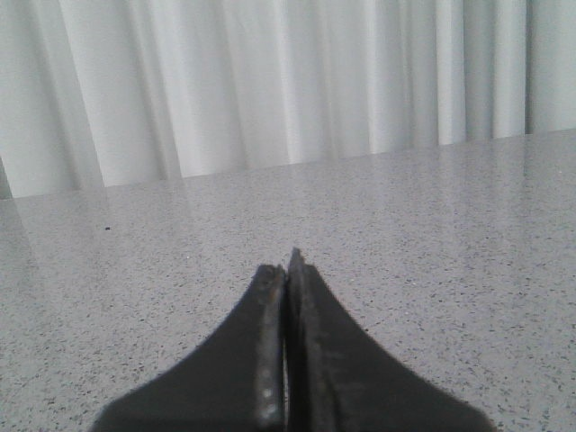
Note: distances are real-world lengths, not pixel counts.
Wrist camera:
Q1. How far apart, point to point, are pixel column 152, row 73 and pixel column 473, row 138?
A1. Estimated: 526 mm.

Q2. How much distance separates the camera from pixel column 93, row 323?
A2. I'd say 331 mm.

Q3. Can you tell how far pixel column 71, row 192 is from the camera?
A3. Roughly 747 mm from the viewpoint.

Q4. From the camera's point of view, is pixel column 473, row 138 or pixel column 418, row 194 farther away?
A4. It would be pixel column 473, row 138.

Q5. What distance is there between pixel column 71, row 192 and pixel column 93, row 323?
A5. My estimate is 481 mm.

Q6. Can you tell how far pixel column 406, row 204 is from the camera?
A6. Pixel column 406, row 204 sits about 475 mm away.

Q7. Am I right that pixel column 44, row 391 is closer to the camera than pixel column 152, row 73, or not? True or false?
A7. True

